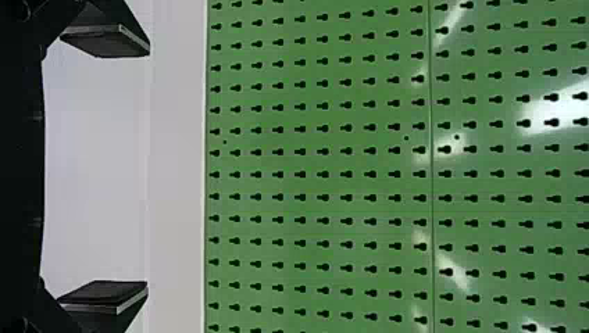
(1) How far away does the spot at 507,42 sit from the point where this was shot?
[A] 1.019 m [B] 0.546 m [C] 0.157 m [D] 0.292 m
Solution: [B]
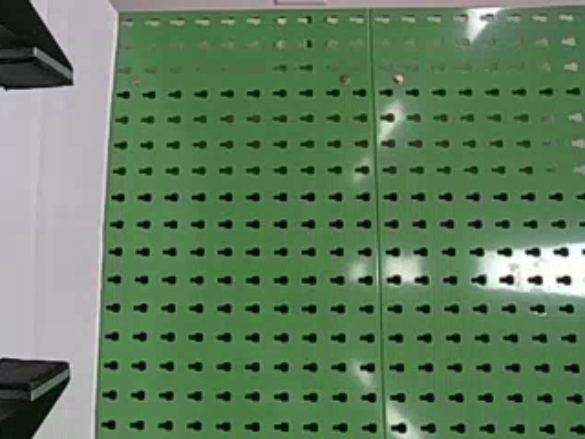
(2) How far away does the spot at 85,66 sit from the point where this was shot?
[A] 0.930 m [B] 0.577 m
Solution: [B]
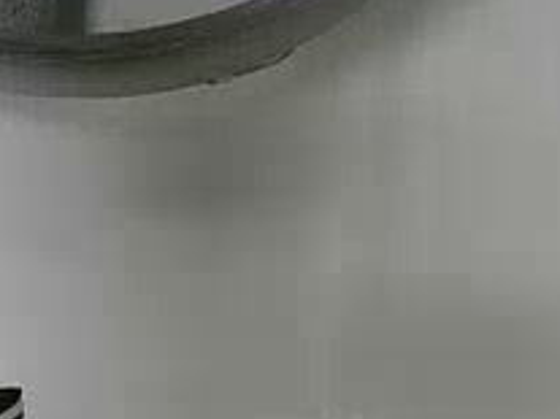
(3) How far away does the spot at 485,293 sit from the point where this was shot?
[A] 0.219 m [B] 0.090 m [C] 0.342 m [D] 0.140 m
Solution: [A]
